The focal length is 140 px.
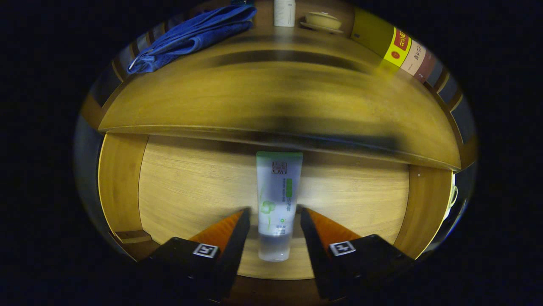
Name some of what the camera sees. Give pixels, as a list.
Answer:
- countertop (271,98)
- open drawer (191,187)
- white bottle (284,13)
- lidded bowl (322,21)
- yellow-spined book (392,47)
- folded blue towel (191,36)

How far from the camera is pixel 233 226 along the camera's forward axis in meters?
0.100

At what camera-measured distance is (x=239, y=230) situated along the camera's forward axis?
3.79 inches

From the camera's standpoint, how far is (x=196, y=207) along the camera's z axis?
0.529 feet

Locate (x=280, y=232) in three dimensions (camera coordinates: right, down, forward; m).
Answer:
(0.005, 0.089, 0.128)

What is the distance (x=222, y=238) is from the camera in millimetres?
78

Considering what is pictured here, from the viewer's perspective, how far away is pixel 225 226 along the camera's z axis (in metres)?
0.098

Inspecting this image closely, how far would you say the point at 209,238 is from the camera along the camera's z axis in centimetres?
7.4

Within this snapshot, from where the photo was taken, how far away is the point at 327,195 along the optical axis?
14.9 cm

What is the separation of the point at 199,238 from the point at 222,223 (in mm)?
32

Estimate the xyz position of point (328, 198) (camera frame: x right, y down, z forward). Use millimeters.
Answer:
(62, 53, 149)

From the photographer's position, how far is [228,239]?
0.078m
